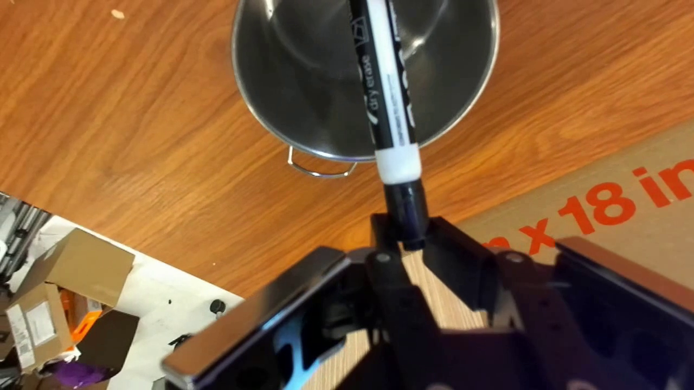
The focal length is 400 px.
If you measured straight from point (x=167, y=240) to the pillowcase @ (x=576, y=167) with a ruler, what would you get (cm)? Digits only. Not in frame
I want to know how far point (x=60, y=199) is from the camera. Use cm. Digits only. 30.9
Tell me whether the marker @ (x=385, y=92) is closer to the camera than point (x=252, y=153). Yes
Point (x=226, y=322) — depth (cm)? Digits only. 9.5
